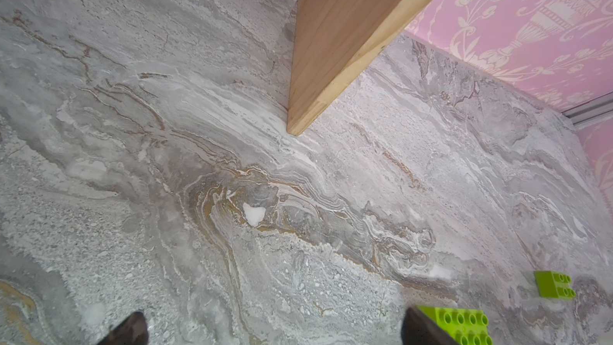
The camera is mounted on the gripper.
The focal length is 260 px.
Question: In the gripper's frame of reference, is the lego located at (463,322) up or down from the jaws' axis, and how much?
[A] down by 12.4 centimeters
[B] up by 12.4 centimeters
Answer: A

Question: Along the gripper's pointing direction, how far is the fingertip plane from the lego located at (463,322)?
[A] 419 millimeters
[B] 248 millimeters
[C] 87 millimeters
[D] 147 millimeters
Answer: C

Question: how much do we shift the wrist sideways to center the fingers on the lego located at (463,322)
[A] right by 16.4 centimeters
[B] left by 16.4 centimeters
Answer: A

